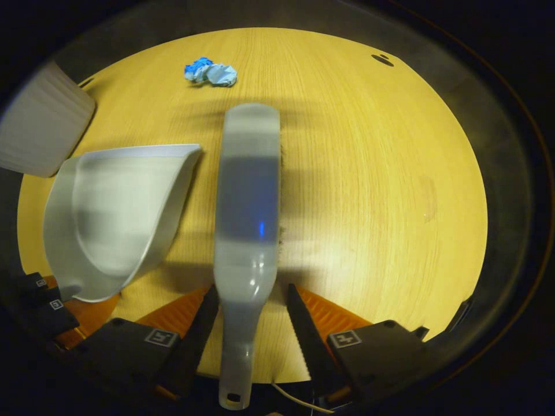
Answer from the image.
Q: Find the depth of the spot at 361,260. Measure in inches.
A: It's 5.8 inches away.
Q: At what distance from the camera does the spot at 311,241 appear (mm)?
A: The spot at 311,241 sits about 148 millimeters away.
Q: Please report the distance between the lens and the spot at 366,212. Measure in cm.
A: Estimated at 15.3 centimeters.
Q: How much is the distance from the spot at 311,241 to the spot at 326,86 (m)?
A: It comes to 0.203 meters.
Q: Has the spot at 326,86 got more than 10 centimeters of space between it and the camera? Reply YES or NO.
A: YES
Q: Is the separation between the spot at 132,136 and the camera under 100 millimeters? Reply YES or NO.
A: NO
